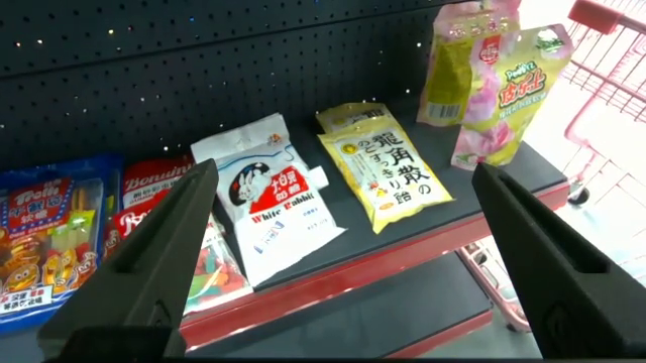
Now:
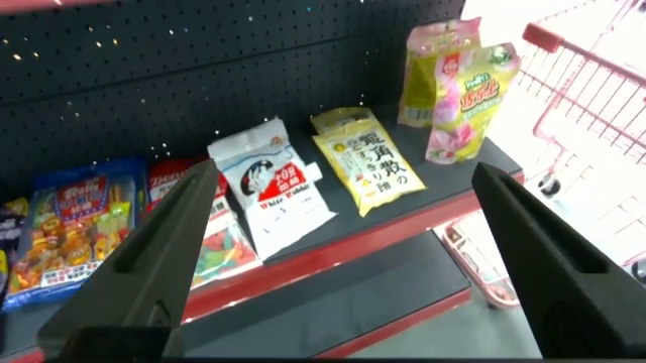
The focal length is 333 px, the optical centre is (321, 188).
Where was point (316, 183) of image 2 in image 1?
[321, 191]
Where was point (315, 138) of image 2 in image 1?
[321, 137]
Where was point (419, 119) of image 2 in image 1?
[443, 117]
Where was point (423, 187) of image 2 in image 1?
[450, 198]
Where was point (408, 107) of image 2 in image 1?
[430, 103]
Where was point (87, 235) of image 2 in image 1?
[37, 251]
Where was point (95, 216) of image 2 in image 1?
[50, 227]
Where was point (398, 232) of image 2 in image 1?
[419, 252]
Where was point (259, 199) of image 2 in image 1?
[251, 210]
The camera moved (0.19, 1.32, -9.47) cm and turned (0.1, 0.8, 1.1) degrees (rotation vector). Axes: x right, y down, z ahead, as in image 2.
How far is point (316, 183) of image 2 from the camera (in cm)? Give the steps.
In image 1: (321, 191)
Lens distortion: small
With the camera's turn undone = (321, 191) rotated by (-0.1, -0.8, -1.1) degrees = (316, 192)
Disparity in y = 192 − 183 = 9 px, too small to triangulate
Depth ≈ 57.7 cm
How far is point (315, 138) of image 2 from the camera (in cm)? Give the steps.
In image 1: (321, 137)
Lens distortion: small
With the camera's turn undone = (321, 137) rotated by (-0.1, -0.8, -1.1) degrees = (315, 138)
Disparity in x = 315 − 315 = 0 px, too small to triangulate
Depth ≈ 62.3 cm
